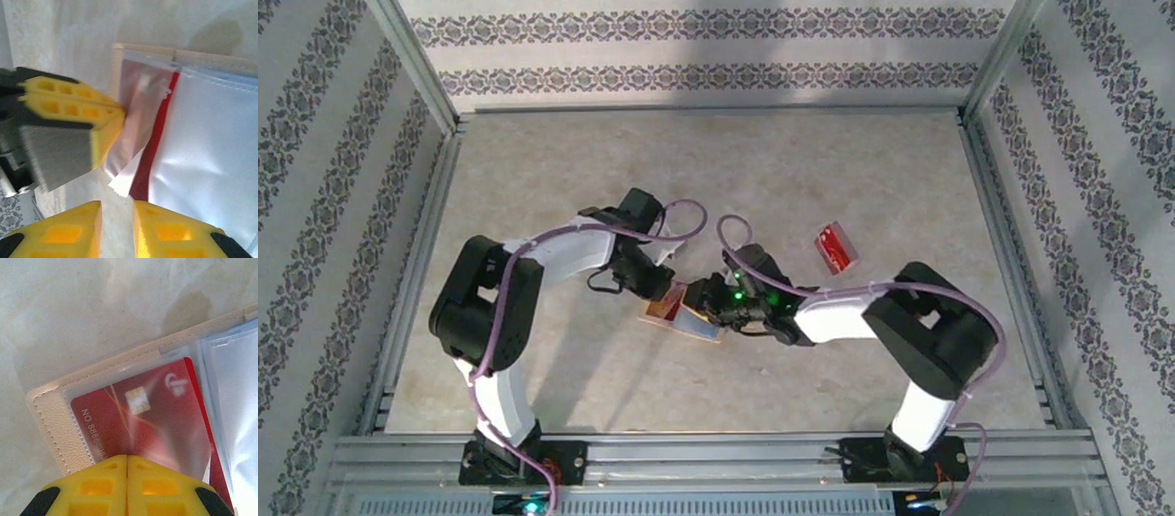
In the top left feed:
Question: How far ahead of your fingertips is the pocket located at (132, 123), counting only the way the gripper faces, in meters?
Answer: Approximately 0.066 meters.

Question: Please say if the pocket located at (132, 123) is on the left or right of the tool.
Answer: Right, that's it.

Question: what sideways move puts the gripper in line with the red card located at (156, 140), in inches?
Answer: Approximately 1.0 inches to the right.

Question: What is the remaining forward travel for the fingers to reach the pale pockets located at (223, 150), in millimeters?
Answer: That'd be 14 millimeters.

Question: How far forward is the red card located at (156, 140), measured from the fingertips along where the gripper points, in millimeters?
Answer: Approx. 47 millimeters.

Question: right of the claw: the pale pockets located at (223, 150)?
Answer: Yes.

